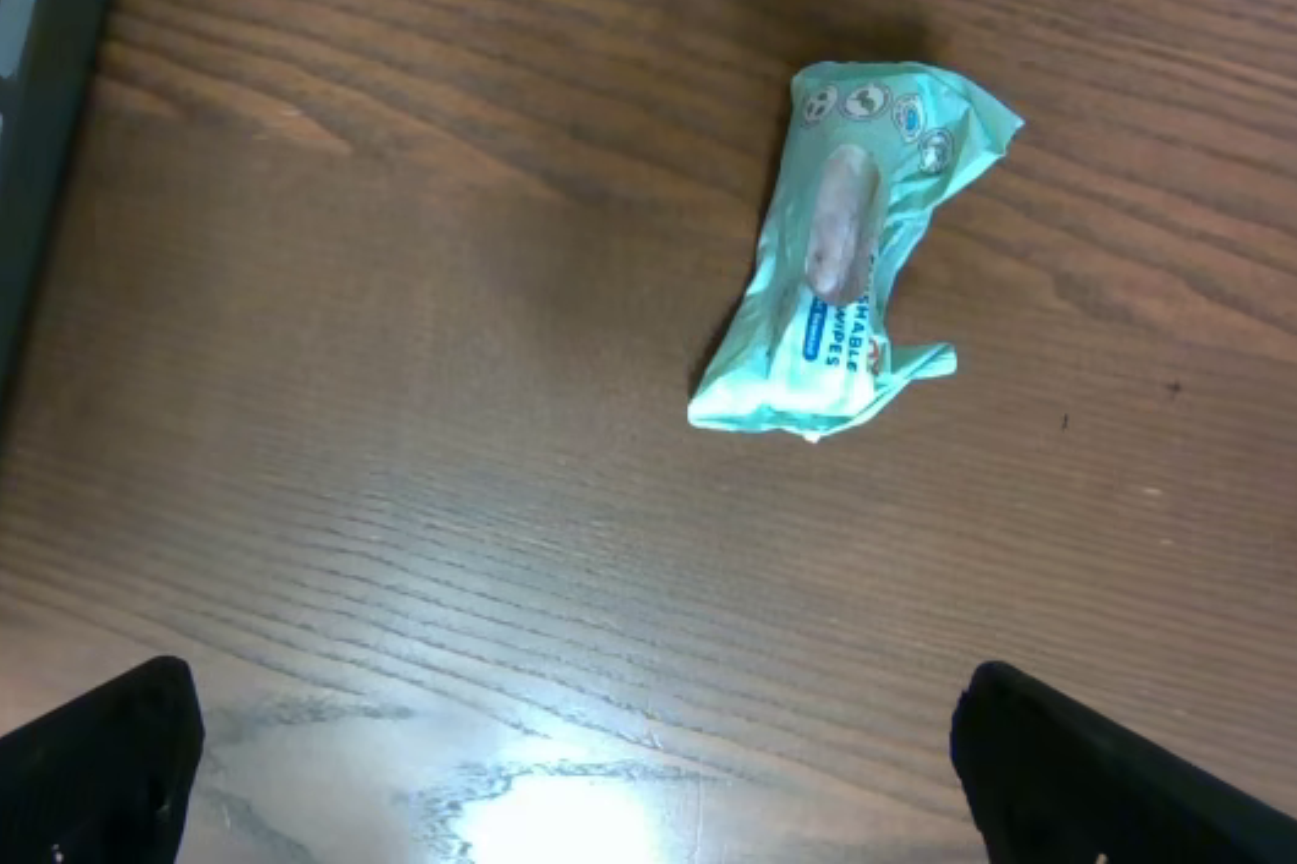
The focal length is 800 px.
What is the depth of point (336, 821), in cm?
27.7
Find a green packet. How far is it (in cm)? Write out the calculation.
Location: (899, 130)
Edge pixels: (806, 436), (924, 67)
Span in pixels = √((924 - 806)² + (436 - 67)²) = 387 px
Real span ≈ 11.0 cm
Depth = focal length × real span / span in pixels = 800 × 11.0 / 387 = 22.7 cm
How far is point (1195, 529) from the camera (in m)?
0.270
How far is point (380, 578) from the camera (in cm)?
27.3
